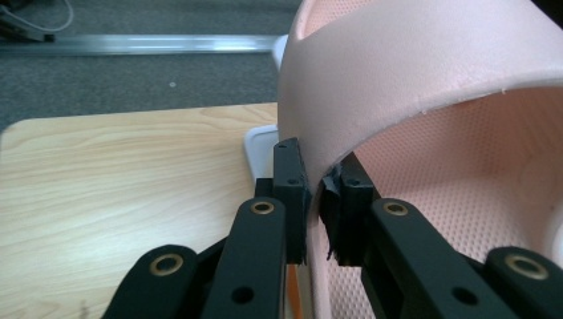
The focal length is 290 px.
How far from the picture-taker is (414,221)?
0.224 feet

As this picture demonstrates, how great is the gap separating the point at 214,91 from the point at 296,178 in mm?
1119

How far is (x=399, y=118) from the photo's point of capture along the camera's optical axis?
0.079 m

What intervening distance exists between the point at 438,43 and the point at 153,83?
3.853 feet

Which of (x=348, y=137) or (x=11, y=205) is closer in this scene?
(x=348, y=137)

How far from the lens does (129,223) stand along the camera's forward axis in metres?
0.302

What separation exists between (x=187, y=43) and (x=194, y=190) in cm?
103.0

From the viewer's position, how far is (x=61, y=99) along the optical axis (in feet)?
3.225

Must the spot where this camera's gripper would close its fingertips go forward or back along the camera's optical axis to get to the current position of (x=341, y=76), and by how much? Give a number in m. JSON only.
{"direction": "back", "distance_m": 0.021}

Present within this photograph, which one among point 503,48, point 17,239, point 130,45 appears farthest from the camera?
point 130,45

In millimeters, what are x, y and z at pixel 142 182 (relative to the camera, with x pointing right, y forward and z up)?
(-155, 321, -26)

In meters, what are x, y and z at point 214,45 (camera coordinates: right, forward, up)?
(-0.280, 1.200, 0.475)

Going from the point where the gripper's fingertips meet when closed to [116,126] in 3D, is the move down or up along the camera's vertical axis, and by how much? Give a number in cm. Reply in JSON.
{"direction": "up", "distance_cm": 4.0}

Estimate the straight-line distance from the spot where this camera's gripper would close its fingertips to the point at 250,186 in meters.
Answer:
0.245

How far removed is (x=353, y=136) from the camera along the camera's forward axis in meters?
0.084

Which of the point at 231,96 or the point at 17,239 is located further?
the point at 231,96

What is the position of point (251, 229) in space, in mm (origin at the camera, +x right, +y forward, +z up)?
(-7, 66, -16)

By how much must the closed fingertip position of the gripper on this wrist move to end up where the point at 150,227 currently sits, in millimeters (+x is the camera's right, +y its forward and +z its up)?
(-149, 194, -71)

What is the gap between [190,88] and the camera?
1.117 meters

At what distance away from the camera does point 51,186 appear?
29.7cm

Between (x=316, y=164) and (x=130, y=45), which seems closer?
(x=316, y=164)

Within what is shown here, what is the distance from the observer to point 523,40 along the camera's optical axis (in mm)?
76

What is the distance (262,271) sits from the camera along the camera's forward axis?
0.054 metres

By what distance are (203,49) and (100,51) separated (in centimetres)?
38.4

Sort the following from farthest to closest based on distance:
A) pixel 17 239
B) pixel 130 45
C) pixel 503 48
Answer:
pixel 130 45
pixel 17 239
pixel 503 48

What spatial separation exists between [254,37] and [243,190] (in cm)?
107.7

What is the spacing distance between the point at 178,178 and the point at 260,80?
3.052ft
